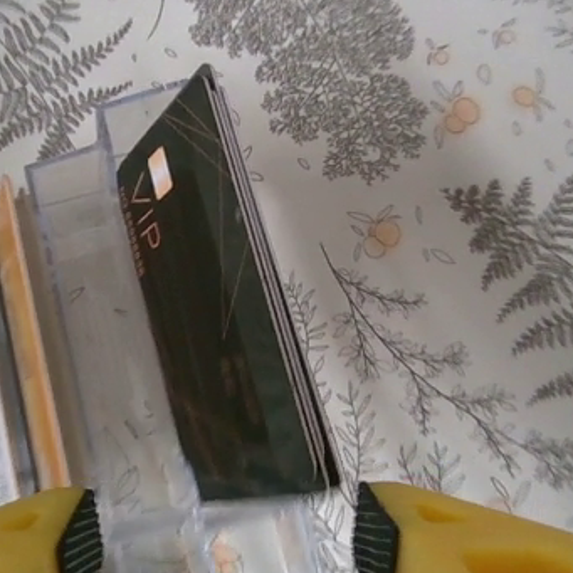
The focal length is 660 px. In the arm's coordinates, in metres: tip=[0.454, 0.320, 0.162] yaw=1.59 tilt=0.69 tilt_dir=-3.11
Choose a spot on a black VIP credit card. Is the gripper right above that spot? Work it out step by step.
Black VIP credit card: pixel (242, 392)
Going straight down, the gripper lands at: (227, 488)
Offset right in the picture ≈ 0.003 m
Offset up in the picture ≈ 0.020 m
Picture right, in the arm's axes = (cos(yaw), sin(yaw)) = (cos(1.59), sin(1.59)) = (-0.019, 1.000)
Picture up, in the arm's axes = (-sin(yaw), cos(yaw)) = (-1.000, -0.019)
Move = offset right * picture right + offset up * picture up = 0.003 * (-0.019, 1.000) + 0.020 * (-1.000, -0.019) = (-0.020, 0.003) m
Goal = tip + move = (0.454, 0.320) + (-0.020, 0.003) = (0.434, 0.323) m
Length of the move = sqrt((-0.020)^2 + 0.003^2) = 0.02022 m
Lined up (within 0.02 m)? 0.02022 >= 0.02, so no
